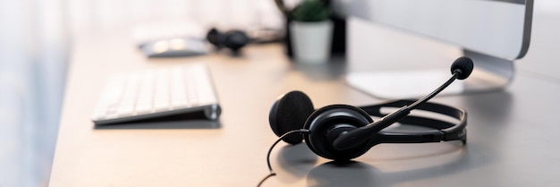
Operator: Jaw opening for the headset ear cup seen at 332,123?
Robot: About 2.5 inches.
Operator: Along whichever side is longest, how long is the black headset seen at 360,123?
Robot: My estimate is 7.0 inches.
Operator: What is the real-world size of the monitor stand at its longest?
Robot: It comes to about 7.8 inches.
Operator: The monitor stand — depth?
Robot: Somewhere near 55.0 inches.
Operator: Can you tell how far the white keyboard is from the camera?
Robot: The camera is 50.7 inches from the white keyboard.
